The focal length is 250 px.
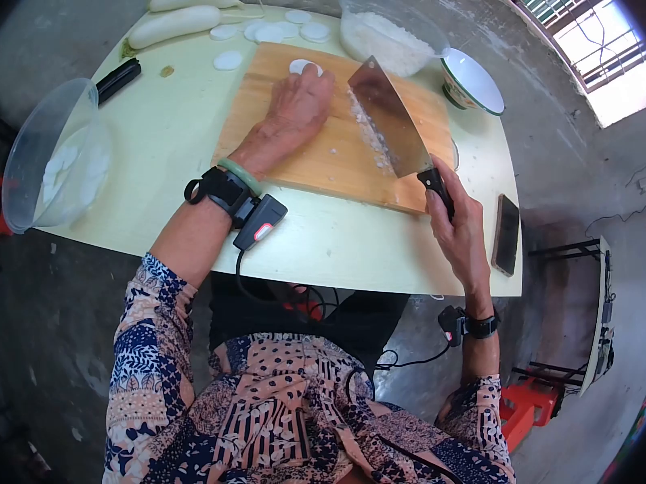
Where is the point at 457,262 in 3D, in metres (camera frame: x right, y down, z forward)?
(0.168, 0.026, 0.277)

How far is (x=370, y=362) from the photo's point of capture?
47.6 cm

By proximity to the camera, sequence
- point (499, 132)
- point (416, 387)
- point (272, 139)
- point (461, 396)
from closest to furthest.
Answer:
point (272, 139) < point (461, 396) < point (499, 132) < point (416, 387)

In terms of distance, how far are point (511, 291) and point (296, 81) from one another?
55.1 centimetres

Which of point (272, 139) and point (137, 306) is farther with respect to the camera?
point (272, 139)

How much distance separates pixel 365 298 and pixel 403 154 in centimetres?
36.2

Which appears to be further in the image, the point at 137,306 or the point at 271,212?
the point at 271,212

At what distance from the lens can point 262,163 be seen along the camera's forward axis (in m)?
0.255

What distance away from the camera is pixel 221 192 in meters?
0.239

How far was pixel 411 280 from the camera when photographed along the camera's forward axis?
0.350m

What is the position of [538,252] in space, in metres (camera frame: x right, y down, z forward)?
(2.047, 0.116, 1.696)

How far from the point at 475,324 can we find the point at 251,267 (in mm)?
323

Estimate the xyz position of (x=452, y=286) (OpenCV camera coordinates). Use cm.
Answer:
(21.8, 7.6, 37.3)

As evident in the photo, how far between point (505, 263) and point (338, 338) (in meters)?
0.424

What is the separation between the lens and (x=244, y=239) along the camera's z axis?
268 mm

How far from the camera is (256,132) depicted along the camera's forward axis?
25.2 cm

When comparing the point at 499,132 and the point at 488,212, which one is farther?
the point at 499,132

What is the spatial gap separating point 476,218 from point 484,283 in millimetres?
92

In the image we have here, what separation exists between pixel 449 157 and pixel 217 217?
397mm

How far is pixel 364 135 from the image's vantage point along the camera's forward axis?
343 mm

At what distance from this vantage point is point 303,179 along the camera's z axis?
0.314 metres

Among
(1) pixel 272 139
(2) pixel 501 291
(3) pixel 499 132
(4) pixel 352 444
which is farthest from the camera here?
(3) pixel 499 132

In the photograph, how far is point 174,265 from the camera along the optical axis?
223mm
